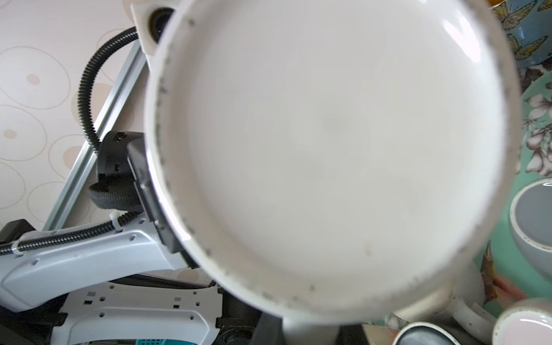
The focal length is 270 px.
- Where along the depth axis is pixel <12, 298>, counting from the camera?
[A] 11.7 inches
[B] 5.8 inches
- A
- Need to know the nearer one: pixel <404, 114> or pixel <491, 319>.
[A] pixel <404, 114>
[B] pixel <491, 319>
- A
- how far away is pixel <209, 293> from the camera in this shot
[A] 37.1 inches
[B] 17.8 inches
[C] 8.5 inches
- B
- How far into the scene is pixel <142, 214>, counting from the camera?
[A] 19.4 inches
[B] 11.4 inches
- B
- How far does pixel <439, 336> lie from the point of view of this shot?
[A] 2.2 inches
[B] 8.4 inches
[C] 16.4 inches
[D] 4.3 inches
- B
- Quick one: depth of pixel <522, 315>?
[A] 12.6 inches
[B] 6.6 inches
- B
